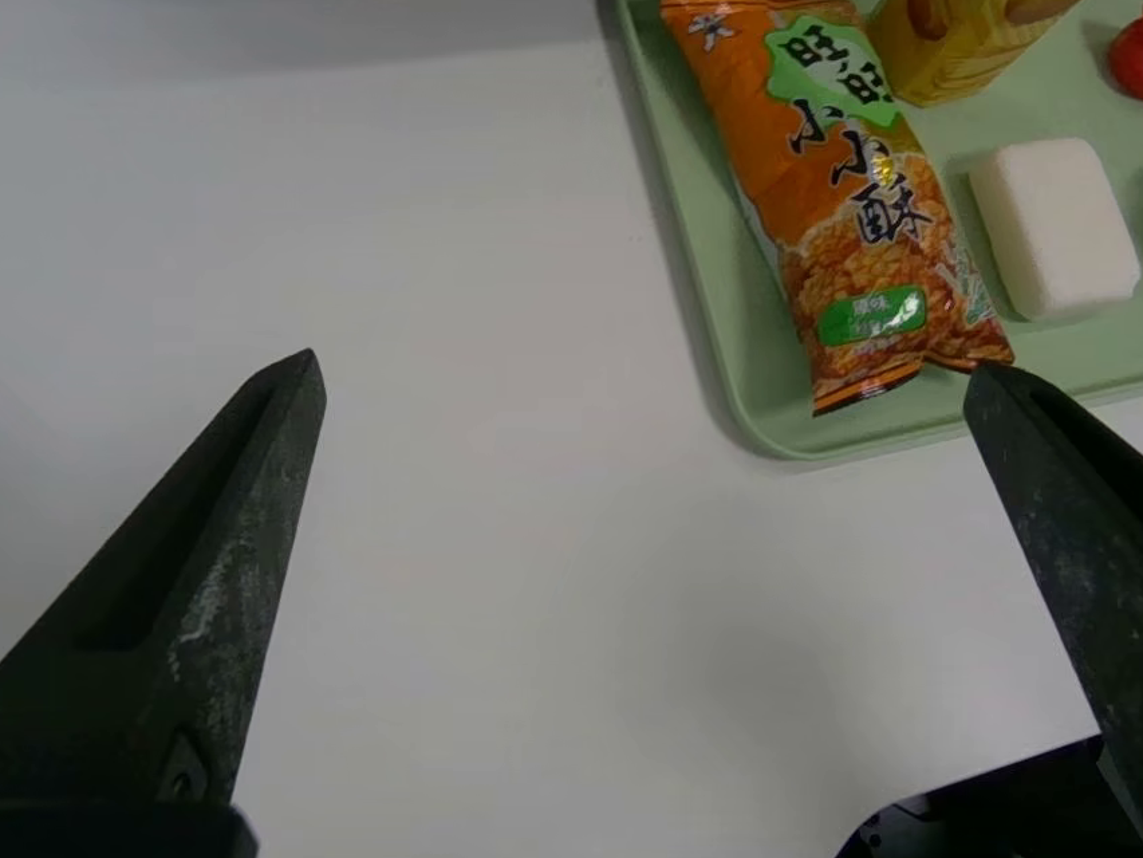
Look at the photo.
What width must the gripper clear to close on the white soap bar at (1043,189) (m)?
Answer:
0.064
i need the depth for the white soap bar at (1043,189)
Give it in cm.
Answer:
40.5
